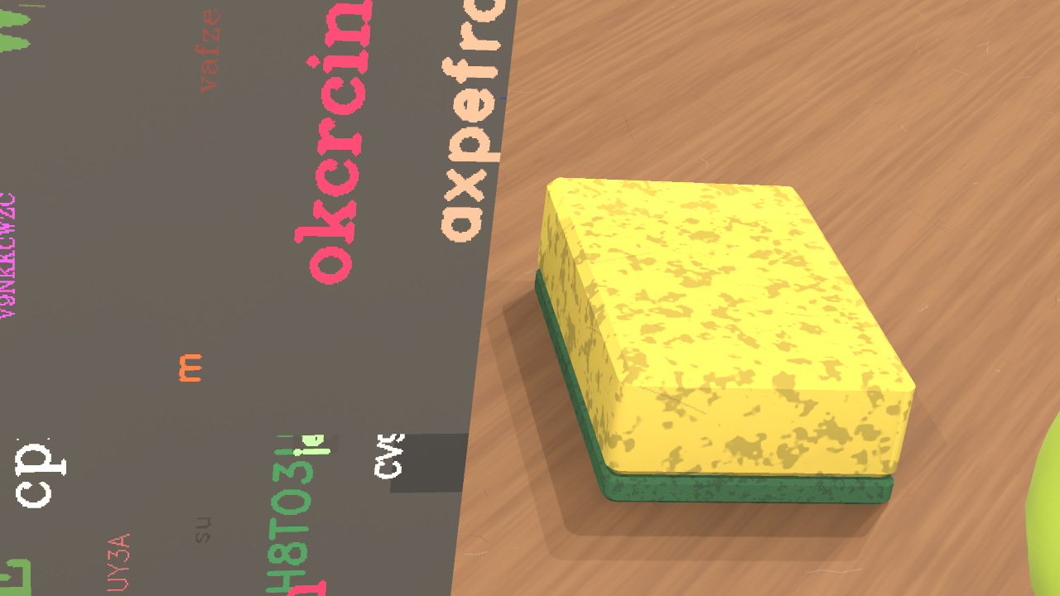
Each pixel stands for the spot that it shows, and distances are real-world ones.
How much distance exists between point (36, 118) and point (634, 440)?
20.3cm

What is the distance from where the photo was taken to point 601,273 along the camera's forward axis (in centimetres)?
44.4

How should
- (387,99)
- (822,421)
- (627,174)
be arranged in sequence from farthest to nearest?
(627,174) > (822,421) > (387,99)

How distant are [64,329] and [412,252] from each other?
42mm

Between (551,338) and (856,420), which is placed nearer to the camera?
(856,420)

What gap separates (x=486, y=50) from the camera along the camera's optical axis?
0.777 ft

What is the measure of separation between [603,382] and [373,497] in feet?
0.533

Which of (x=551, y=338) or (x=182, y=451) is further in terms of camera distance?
(x=551, y=338)

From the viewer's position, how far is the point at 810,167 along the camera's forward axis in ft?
1.917

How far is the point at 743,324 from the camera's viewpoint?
1.412 ft

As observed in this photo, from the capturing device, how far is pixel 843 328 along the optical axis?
0.434 m

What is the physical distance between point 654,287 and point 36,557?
206 mm

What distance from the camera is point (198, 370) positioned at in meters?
0.249

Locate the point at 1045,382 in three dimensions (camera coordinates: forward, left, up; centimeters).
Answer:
(48.6, -12.0, -2.0)

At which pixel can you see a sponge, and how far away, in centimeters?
(716, 346), 42.0 centimeters

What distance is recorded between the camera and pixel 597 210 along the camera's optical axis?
472 millimetres

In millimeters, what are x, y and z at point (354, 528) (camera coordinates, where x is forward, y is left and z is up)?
(264, 22, -29)

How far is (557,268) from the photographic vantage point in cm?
47.0
